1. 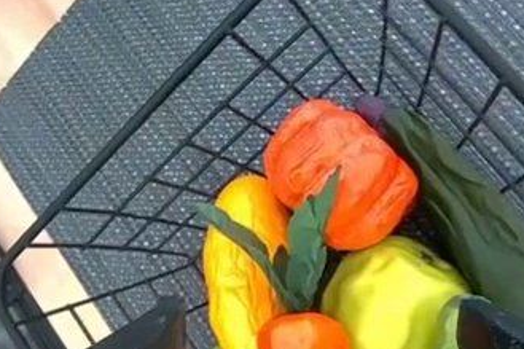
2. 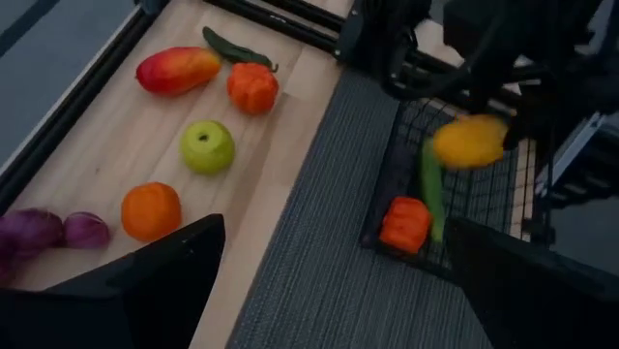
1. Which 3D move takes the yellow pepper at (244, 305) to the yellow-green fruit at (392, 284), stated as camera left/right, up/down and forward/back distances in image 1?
Right by 3 inches; up by 0 inches; back by 1 inch.
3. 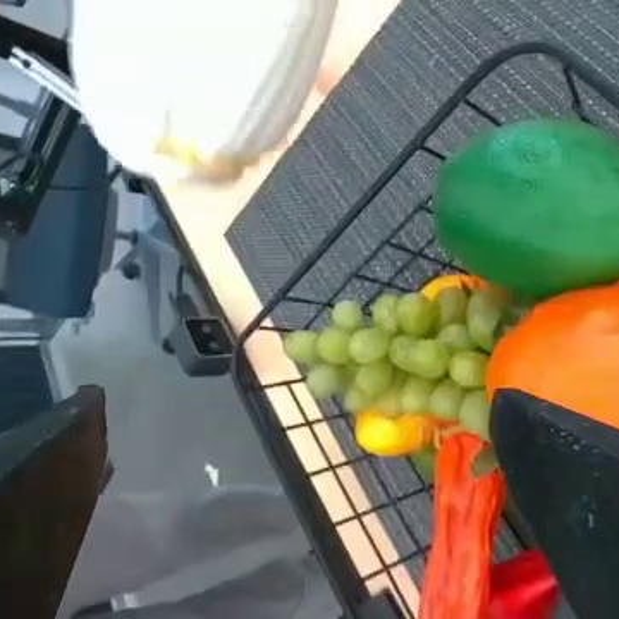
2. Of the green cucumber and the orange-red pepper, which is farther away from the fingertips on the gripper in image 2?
The green cucumber.
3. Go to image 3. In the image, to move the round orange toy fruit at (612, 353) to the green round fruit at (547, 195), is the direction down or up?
Up.
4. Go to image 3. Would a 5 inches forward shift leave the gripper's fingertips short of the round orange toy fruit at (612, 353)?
No.
